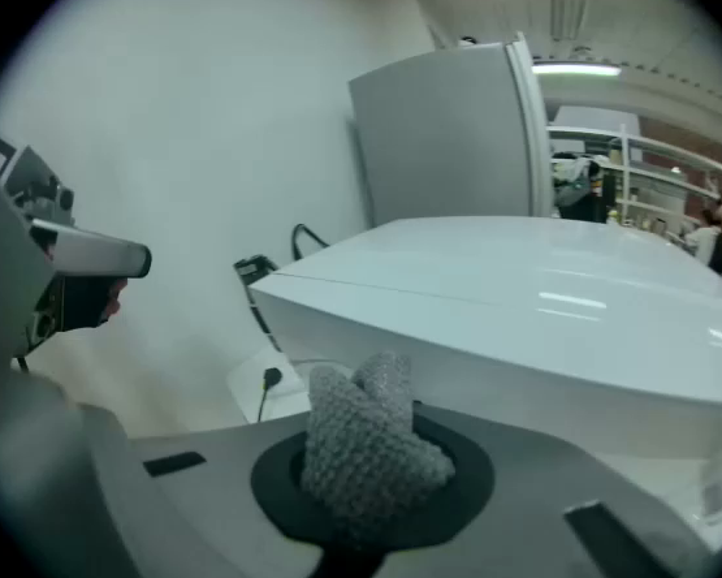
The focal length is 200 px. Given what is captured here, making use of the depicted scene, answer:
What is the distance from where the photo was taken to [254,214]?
47.9cm

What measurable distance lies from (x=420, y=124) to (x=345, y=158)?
0.31 meters

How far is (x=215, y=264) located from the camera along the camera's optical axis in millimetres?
422

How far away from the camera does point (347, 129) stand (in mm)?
659

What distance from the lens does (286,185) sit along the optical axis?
533 mm

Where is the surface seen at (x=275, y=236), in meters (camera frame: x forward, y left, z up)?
(0.525, 0.239, 0.148)

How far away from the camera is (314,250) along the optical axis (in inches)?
24.15

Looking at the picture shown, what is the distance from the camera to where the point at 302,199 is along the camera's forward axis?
57.4cm

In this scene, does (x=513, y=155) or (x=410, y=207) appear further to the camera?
(x=410, y=207)

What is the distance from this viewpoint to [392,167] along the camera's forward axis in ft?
1.89

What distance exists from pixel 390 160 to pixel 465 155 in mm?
227

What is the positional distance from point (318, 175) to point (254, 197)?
230 mm

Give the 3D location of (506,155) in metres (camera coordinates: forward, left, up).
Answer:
(0.385, -0.370, 0.360)

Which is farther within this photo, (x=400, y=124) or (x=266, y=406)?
(x=400, y=124)

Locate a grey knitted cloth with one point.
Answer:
(363, 443)

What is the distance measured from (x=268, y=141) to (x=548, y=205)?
78.6 centimetres

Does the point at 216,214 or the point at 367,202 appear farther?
the point at 367,202

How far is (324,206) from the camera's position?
0.63m
